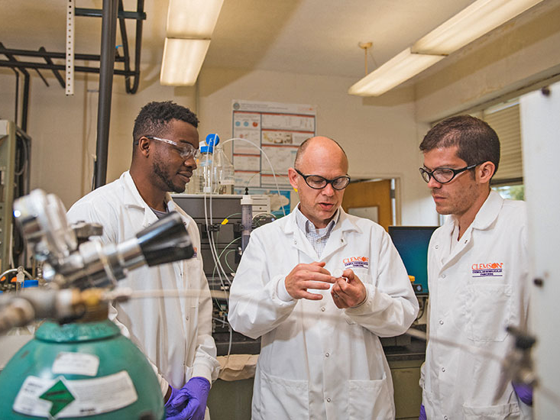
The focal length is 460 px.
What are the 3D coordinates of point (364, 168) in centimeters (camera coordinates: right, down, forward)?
(93, -45, 497)

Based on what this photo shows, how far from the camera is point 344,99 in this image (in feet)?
16.3

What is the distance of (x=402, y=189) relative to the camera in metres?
5.07

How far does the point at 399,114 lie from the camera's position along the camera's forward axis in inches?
202

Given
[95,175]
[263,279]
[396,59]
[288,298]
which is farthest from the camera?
[396,59]

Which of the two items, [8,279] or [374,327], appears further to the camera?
[8,279]

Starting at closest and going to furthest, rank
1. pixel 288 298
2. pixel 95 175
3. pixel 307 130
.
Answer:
1. pixel 288 298
2. pixel 95 175
3. pixel 307 130

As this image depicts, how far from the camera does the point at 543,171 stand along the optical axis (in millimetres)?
478

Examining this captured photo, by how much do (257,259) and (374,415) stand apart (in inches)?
23.6

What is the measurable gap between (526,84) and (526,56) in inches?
9.9

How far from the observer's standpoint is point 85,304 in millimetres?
472

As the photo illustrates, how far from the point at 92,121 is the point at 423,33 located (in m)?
3.11

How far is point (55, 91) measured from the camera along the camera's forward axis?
170 inches

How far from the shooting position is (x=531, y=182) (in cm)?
49

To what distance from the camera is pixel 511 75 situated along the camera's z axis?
12.3 ft

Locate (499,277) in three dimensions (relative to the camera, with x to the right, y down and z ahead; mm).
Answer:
(635, 196, 1316)

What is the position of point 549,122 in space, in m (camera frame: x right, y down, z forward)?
(0.28, -0.09, 0.48)

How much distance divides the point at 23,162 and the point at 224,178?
7.66 ft

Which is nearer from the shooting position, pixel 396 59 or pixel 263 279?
pixel 263 279

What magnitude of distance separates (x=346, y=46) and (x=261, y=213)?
246 centimetres

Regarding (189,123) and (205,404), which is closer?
(205,404)

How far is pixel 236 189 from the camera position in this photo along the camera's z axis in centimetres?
457

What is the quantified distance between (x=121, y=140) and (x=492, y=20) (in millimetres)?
3297
